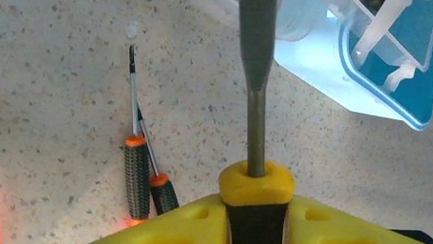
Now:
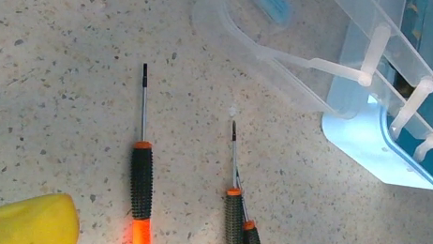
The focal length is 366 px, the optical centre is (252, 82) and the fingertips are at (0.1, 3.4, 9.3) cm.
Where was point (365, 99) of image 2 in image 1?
[322, 14]
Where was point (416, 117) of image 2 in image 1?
[388, 39]
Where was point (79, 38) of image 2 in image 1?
out of view
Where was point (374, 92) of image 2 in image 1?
[333, 4]
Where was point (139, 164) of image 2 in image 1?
out of view
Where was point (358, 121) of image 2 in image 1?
[311, 44]
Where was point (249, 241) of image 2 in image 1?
[159, 198]
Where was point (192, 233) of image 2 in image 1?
[75, 196]
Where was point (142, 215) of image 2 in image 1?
out of view
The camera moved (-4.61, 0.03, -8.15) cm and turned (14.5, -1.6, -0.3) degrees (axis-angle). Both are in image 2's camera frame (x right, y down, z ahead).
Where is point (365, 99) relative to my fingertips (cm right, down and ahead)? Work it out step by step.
Match in image 1: (322, 14)
Lens distortion: small
Without the rotation = (322, 14) rotated by (-14.5, 1.6, 0.3) degrees = (332, 108)
Shift in x = 332 − 365 = -33 px
Pixels from centre = 332 − 252 = 80 px
Depth = (focal length × move right − pixels from centre × move ahead) ÷ shift = (366 × (-4.61) − 80 × (-8.15)) ÷ (-33) = (-1687.26 − (-652)) ÷ (-33) = -1035.26 ÷ (-33) = 31.4 cm
Right of the camera = (x − centre x) × depth ÷ focal length = (365 − 252) × 31.4 ÷ 366 = 9.7 cm
Down from the camera = (y − centre y) × depth ÷ focal length = (99 − 82) × 31.4 ÷ 366 = 1.5 cm
Offset = (right, down, depth) − fingertips = (9.7, 1.5, 31.4) − (0.1, 3.4, 9.3) = (9.6, -1.9, 22.1) cm
Would the fingertips close on that exact spot? no
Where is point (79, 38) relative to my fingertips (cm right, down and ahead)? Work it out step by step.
Match in image 1: out of view, so can't triangulate
Estimated depth ≈ 21.8 cm
Right of the camera = (x − centre x) × depth ÷ focal length = (79 − 252) × 21.8 ÷ 366 = -10.3 cm
Down from the camera = (y − centre y) × depth ÷ focal length = (38 − 82) × 21.8 ÷ 366 = -2.6 cm
Offset = (right, down, depth) − fingertips = (-10.3, -2.6, 21.8) − (0.1, 3.4, 9.3) = (-10.4, -6.0, 12.5) cm
Would the fingertips close on that exact spot? no
